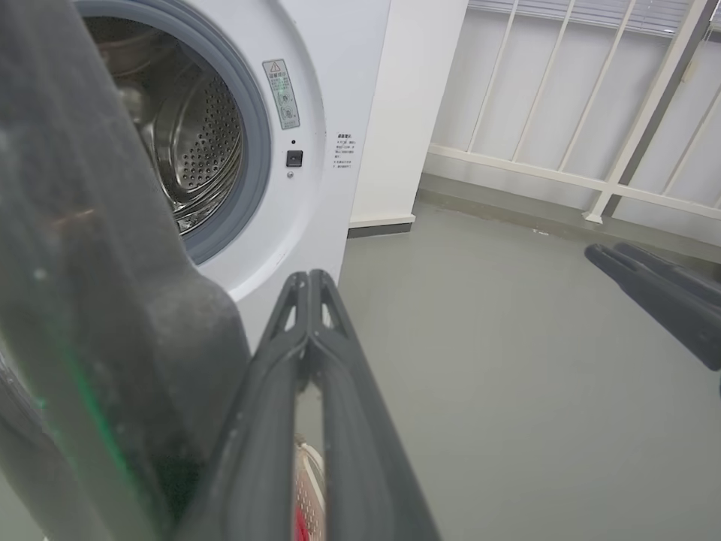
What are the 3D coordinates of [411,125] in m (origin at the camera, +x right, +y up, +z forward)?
(0.167, 0.487, 1.258)

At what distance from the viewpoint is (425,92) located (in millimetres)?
1217

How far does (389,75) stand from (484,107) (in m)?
0.779

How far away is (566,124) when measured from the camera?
1695 mm

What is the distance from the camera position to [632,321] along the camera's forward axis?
4.017 feet

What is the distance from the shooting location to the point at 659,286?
0.256 metres

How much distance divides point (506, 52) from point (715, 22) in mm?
725

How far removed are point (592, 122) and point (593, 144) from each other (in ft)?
0.312

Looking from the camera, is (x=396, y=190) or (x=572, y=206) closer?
(x=396, y=190)

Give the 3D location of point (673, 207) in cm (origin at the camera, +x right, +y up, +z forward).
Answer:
(135.3, 27.7, 171.6)

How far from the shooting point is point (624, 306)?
1291 millimetres

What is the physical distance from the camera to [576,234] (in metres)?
1.761

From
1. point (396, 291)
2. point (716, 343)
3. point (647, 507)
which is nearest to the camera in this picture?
point (716, 343)

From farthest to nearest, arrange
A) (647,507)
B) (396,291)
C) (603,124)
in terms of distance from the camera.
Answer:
(603,124)
(396,291)
(647,507)

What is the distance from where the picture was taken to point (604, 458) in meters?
0.780

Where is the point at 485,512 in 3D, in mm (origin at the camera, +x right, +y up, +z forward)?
(206, -401, 643)

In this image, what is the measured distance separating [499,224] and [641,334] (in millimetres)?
713

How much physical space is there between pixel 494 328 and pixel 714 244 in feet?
4.630

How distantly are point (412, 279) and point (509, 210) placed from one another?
0.902 m

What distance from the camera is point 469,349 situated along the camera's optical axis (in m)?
0.979

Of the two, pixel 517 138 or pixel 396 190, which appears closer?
pixel 396 190

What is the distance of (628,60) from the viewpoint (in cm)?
151.6

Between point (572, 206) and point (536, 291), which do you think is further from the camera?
point (572, 206)
